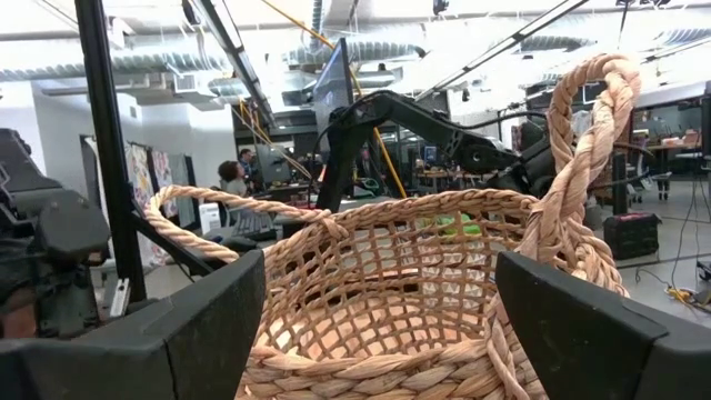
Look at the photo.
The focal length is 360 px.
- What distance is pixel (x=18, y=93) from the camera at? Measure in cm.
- 472.5 centimetres
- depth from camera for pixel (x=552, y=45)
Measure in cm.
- 504.8 centimetres
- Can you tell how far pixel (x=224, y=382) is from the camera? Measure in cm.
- 7.9 centimetres
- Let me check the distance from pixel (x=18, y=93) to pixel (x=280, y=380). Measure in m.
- 6.495 metres
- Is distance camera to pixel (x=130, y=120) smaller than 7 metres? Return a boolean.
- true
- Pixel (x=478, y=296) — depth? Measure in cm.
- 38.1 centimetres
